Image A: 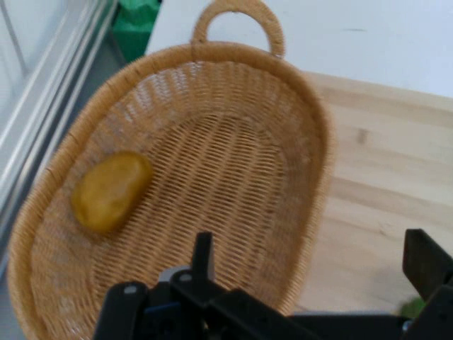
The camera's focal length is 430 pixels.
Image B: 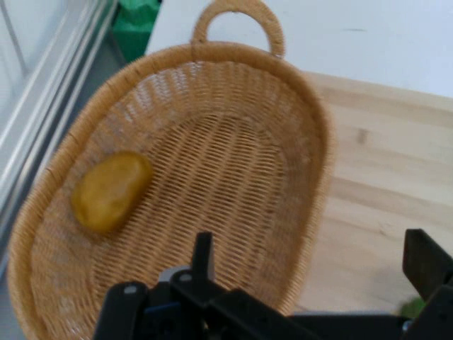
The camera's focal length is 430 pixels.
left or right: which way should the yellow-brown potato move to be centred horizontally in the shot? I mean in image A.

right

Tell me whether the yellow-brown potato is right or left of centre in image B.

left

